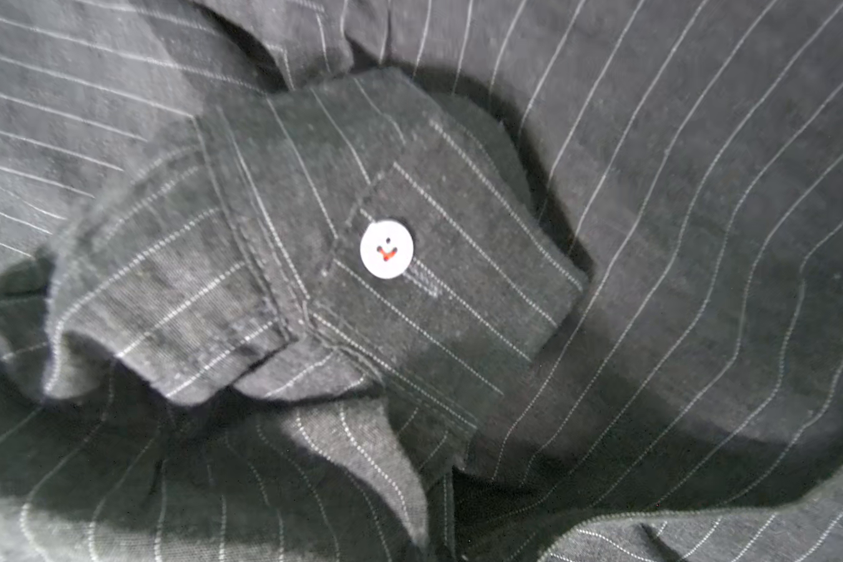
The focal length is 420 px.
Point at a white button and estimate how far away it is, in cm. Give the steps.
Position in the image: (386, 248)
Opposite edges: (360, 249), (414, 249)
Size in pixels = 414 − 360 = 54 px
Real size ≈ 1.2 cm
Depth = focal length × real size / size in pixels = 420 × 1.2 / 54 = 9.3 cm
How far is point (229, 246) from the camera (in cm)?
8.7
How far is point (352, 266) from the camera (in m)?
0.092
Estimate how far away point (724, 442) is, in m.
0.128
